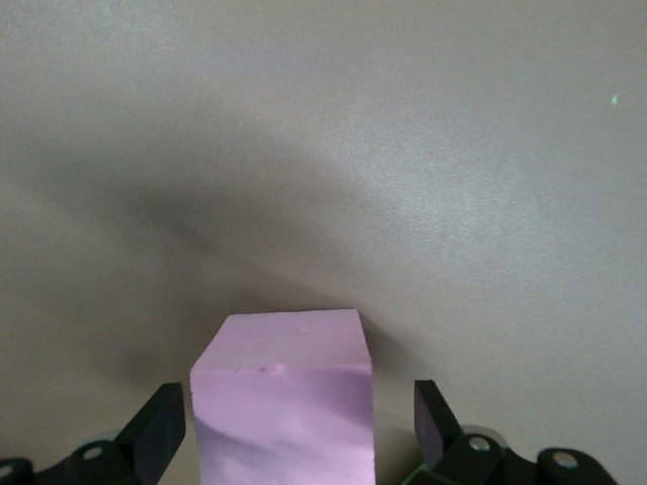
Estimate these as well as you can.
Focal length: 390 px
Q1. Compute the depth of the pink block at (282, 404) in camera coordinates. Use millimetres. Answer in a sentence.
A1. The pink block at (282, 404) sits 126 mm from the camera.

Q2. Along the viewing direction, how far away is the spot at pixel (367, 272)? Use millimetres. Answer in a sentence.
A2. In camera coordinates, the spot at pixel (367, 272) has a depth of 178 mm.

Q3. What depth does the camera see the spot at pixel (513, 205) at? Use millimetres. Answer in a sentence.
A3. The image puts the spot at pixel (513, 205) at a depth of 173 mm.

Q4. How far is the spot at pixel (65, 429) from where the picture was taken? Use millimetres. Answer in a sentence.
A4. Along the camera's viewing axis, the spot at pixel (65, 429) is 190 mm out.

